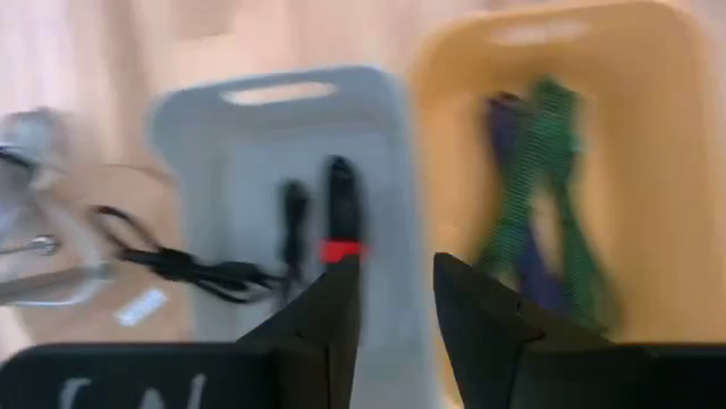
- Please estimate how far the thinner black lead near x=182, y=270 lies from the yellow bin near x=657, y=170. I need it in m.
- Approximately 0.265m
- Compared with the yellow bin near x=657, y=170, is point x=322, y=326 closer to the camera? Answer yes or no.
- Yes
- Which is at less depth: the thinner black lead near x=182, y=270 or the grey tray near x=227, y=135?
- The thinner black lead
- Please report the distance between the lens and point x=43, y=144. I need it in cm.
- Approximately 26.2cm
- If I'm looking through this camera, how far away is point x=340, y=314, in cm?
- Approximately 6.9cm
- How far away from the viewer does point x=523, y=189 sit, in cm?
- Approximately 22.5cm
